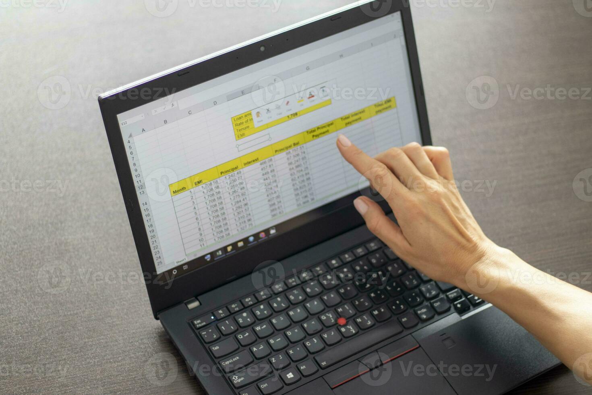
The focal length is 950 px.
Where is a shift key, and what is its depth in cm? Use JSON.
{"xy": [250, 375], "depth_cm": 90.6}
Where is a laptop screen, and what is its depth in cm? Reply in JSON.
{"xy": [267, 142], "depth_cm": 98.1}
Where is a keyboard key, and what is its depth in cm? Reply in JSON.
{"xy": [358, 343], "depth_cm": 93.6}
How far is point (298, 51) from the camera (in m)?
0.97
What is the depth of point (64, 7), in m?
1.39
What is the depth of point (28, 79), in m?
1.28
